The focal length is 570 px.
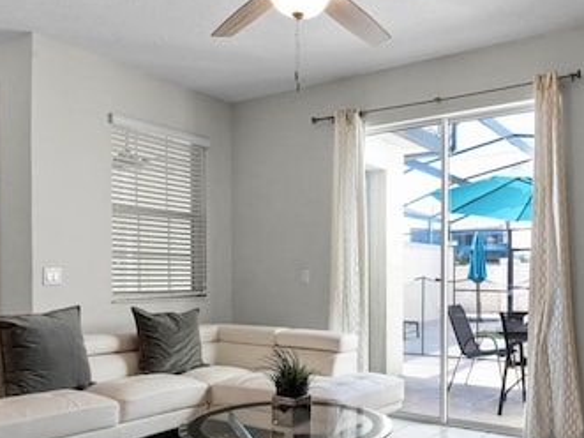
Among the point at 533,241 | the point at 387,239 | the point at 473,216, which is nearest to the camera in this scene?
the point at 533,241

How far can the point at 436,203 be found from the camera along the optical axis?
4.56 meters

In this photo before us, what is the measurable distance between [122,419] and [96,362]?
0.71m

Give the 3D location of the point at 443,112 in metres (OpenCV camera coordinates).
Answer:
(1.18, -0.82, 4.35)

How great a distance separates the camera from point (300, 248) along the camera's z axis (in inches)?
204

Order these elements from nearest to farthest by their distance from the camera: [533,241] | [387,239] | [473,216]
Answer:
[533,241], [473,216], [387,239]

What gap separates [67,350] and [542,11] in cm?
365

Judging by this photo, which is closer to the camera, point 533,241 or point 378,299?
point 533,241

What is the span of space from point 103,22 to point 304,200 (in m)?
2.05

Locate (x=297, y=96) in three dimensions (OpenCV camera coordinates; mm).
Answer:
(79, -1101, 5345)

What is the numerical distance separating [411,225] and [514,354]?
140 cm

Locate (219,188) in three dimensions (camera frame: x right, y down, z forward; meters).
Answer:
(-0.66, -0.28, 5.71)

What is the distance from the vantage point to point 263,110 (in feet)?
18.4

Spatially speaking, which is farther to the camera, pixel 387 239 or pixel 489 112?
pixel 387 239

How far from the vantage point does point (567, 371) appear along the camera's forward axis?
136 inches

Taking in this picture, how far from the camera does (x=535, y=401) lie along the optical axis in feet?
11.6

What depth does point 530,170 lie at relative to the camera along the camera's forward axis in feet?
13.1

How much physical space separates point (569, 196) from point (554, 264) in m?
0.47

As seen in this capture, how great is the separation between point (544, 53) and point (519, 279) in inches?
63.1

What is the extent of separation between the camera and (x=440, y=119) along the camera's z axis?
14.5 ft

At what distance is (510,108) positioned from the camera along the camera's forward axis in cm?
405

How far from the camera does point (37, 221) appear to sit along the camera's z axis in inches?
169
